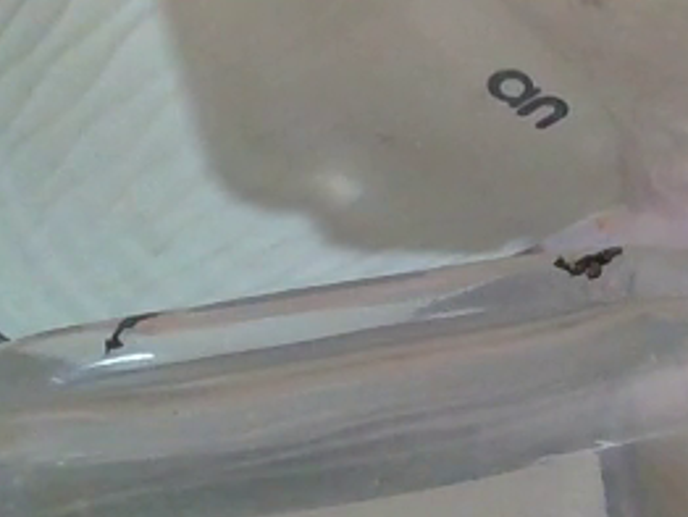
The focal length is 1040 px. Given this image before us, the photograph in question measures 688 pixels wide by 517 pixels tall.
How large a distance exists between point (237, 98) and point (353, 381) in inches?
8.32

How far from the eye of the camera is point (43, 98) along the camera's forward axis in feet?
1.029

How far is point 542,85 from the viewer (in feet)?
0.804

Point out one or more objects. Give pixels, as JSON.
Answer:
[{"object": "clear plastic bottle", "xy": [350, 426]}]

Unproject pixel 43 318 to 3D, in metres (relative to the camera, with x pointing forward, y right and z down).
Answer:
(0.376, -0.106, 0.021)

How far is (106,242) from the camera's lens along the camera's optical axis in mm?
335

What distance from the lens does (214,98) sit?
0.919 feet

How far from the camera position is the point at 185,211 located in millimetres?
313

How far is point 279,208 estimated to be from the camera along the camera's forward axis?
0.302 meters

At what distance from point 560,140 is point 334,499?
0.207 metres

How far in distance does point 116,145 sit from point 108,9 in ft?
0.137

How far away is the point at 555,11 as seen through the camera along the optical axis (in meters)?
0.226

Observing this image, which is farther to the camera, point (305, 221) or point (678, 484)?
point (305, 221)

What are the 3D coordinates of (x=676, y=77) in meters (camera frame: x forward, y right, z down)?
(0.234, 0.078, -0.042)

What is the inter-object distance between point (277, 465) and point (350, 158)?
0.214m

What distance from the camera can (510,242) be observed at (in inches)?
12.39
